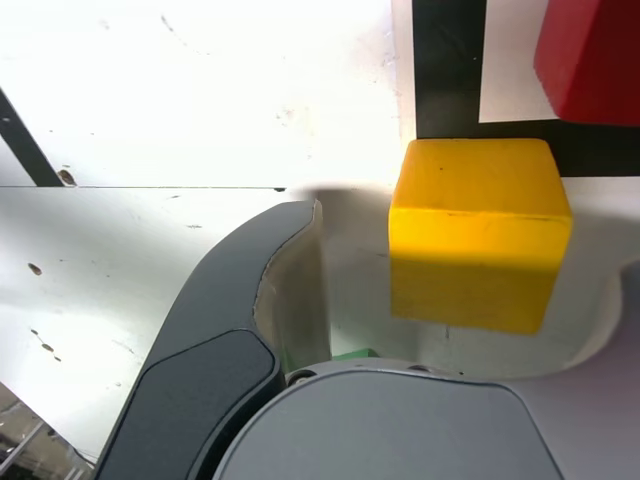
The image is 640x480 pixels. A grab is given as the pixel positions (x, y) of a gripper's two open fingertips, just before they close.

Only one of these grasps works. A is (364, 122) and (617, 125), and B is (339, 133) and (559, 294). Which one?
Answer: B

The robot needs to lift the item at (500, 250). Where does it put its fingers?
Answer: [[368, 205], [585, 218]]

